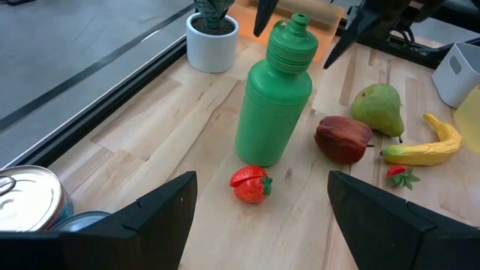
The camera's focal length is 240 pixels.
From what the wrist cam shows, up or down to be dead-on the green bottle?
up
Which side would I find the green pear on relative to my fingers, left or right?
right
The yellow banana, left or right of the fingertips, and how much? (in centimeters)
27 to the right
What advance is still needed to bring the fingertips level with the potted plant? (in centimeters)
38
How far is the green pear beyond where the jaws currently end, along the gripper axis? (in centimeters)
29
